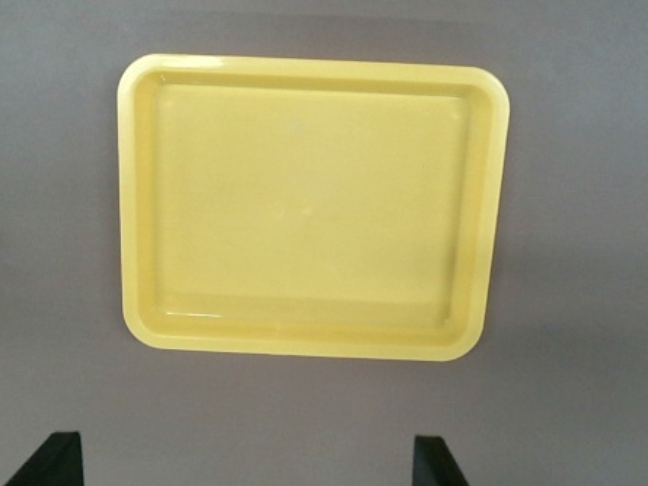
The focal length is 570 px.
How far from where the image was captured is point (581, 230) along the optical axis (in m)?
0.538

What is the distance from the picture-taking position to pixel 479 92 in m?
0.488

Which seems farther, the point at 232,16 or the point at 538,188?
the point at 538,188

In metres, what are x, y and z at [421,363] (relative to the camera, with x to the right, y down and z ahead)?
(0.095, 0.119, 0.562)

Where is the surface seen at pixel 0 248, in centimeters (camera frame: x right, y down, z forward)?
(-31.1, 0.5, 52.2)

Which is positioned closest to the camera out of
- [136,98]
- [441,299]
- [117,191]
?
[136,98]

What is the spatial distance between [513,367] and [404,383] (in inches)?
4.27

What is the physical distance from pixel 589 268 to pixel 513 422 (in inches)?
6.78

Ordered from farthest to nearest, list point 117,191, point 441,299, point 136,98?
point 441,299 → point 117,191 → point 136,98

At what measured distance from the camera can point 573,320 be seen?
557 millimetres

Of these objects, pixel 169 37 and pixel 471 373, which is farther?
pixel 471 373

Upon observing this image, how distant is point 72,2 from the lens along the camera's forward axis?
1.559 ft

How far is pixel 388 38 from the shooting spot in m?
0.493

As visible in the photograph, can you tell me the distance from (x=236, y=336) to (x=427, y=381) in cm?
19.5

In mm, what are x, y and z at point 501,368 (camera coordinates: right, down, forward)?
(175, 125, 566)

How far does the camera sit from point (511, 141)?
517mm

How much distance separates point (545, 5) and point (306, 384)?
0.410m

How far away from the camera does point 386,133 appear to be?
0.511 m

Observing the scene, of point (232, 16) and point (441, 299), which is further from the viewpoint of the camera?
point (441, 299)

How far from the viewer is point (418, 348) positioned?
0.533 meters

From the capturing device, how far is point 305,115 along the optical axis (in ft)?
1.656

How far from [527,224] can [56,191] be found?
1.447 feet

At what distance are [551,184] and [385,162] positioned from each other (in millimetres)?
154
